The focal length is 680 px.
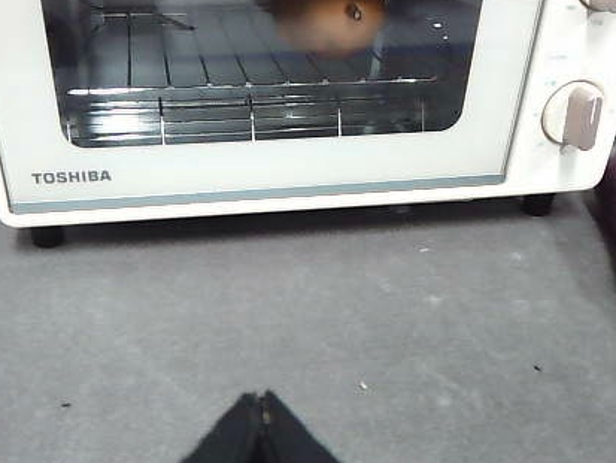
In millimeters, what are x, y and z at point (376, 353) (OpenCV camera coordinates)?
(33, 59, 329)

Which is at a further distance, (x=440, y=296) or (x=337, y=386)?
(x=440, y=296)

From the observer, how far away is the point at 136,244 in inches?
16.08

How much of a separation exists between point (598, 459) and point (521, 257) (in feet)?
0.511

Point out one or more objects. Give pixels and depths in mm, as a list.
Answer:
- oven knobs [576, 112]: 398 mm

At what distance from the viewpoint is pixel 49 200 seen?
365 mm

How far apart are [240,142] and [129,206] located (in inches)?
2.84

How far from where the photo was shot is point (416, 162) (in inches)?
15.93

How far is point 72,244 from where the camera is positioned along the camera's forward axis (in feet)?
1.328

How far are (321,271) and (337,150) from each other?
0.228 feet

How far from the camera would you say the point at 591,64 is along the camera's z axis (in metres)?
0.393

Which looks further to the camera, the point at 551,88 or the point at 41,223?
the point at 551,88

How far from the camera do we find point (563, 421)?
11.65 inches

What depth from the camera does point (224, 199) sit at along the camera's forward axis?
1.276 feet

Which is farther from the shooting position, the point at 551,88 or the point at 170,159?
the point at 551,88

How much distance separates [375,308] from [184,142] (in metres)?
0.137

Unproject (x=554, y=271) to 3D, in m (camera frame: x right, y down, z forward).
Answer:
(0.141, 0.023, 0.402)

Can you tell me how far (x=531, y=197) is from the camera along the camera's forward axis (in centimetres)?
45.3
